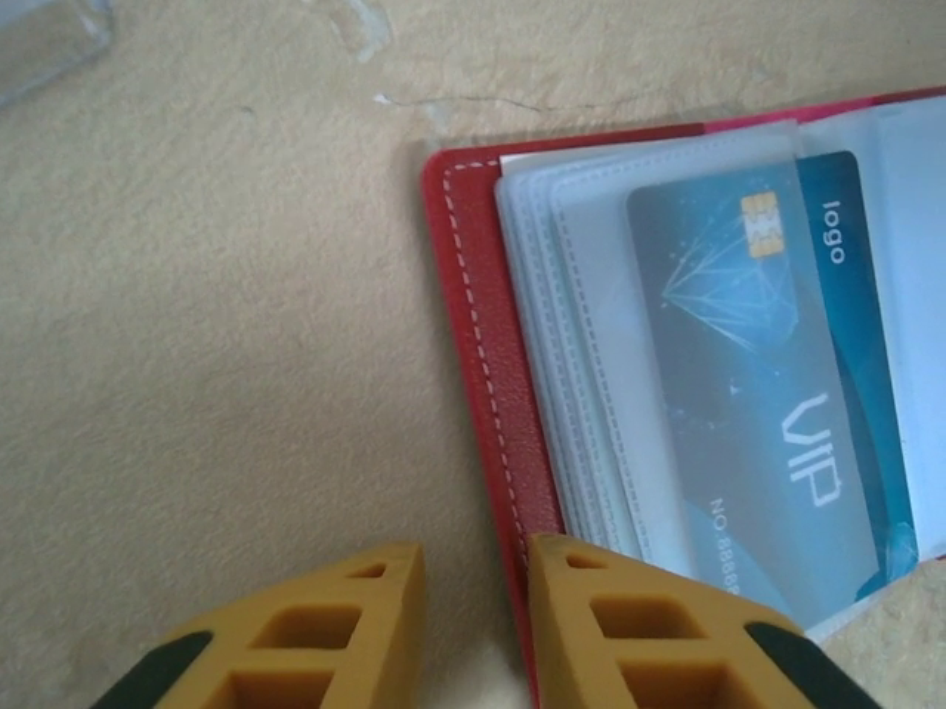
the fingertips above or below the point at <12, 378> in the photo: below
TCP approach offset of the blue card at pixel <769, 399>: 2.4 centimetres
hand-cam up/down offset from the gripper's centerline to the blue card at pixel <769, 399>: 1.7 centimetres up
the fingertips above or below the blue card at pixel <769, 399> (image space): below
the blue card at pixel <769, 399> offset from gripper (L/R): 5.6 centimetres right
